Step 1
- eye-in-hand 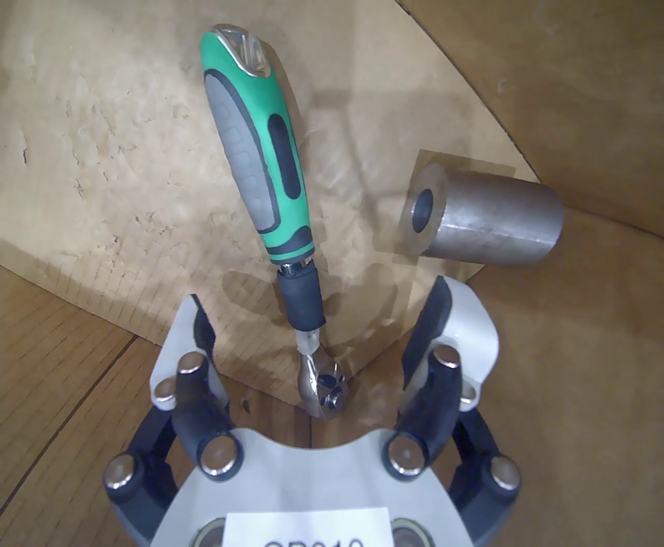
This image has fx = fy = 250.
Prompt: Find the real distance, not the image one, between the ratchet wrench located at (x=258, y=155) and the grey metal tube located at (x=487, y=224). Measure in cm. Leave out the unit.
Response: 9.2

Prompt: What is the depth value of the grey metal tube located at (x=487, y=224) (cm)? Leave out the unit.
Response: 9.7

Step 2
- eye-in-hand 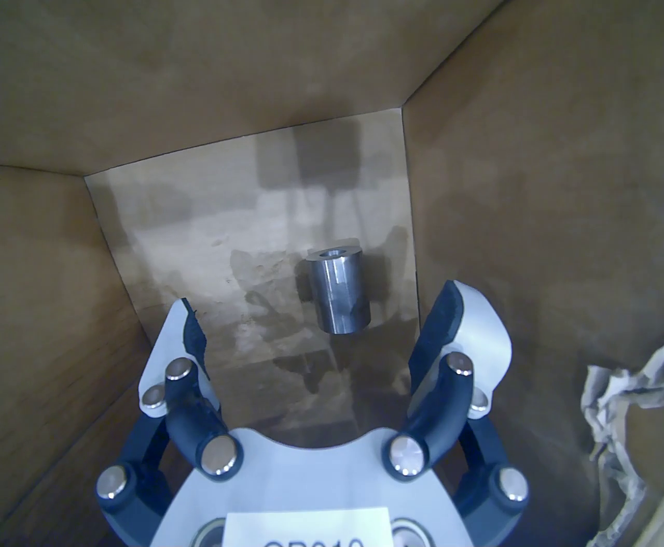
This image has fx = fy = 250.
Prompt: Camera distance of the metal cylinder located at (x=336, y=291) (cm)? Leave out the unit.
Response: 15.9

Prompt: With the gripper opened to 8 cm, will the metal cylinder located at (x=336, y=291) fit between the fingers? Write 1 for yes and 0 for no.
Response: 1

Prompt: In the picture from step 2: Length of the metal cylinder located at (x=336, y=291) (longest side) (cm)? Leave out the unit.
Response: 5.9

